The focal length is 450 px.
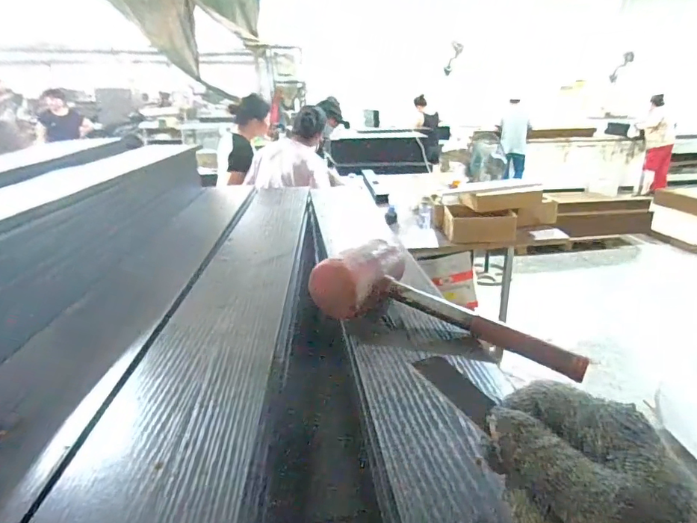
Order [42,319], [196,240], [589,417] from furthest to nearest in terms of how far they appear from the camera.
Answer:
[196,240], [42,319], [589,417]

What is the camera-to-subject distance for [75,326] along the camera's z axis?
0.548 meters

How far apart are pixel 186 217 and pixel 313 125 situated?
182.0 cm

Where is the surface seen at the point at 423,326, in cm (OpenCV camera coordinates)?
(7.6, 6.5, 44.4)

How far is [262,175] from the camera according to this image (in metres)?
2.442

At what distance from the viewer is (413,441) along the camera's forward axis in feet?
1.024

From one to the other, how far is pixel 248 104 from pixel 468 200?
1.348 metres

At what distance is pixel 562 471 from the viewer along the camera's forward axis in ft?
0.619

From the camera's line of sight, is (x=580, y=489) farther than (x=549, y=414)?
No

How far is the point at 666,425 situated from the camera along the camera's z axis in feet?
6.629

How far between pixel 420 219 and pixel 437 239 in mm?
151

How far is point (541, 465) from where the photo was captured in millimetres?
195

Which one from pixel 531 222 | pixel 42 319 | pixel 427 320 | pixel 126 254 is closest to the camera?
pixel 427 320

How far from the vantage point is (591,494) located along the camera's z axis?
0.176 metres

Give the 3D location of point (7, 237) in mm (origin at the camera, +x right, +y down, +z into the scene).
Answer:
(-337, -24, 477)

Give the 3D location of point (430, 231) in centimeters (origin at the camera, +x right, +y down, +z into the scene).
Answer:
(41.4, -14.8, 220.5)

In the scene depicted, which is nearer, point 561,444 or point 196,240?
point 561,444

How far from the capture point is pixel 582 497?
7.03 inches

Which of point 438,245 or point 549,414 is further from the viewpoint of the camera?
point 438,245

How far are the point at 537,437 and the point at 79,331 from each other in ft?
1.744

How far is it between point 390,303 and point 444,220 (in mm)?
1853

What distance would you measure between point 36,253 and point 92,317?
0.110m

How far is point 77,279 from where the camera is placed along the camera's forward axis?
580 mm
